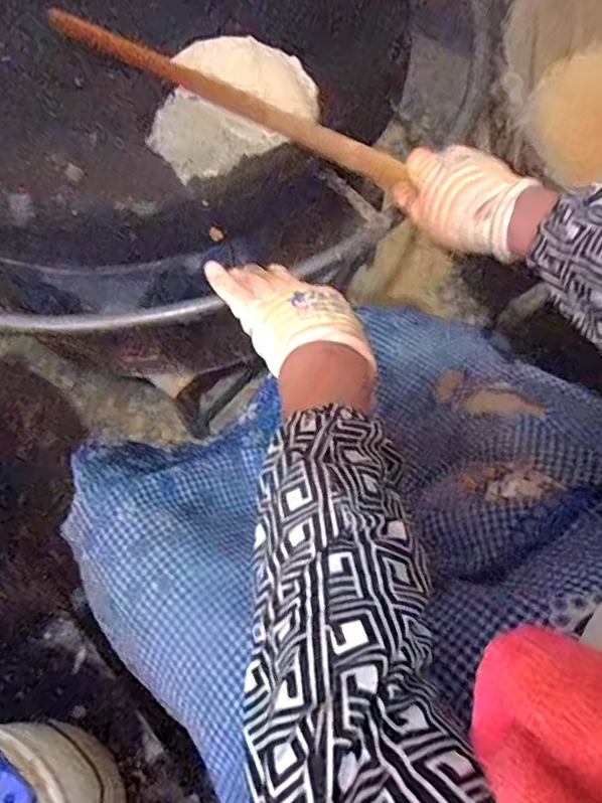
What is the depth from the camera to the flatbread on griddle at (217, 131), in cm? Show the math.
Opposite edges: (154, 153), (296, 57)
True span across the line of sight ~ 16.2 cm
Span in pixels = sqrt((296 - 154)**2 + (153 - 57)**2) = 171 px
Focal length ~ 580 px
Depth = focal length * true span / span in pixels = 580 * 16.2 / 171 = 54.9 cm
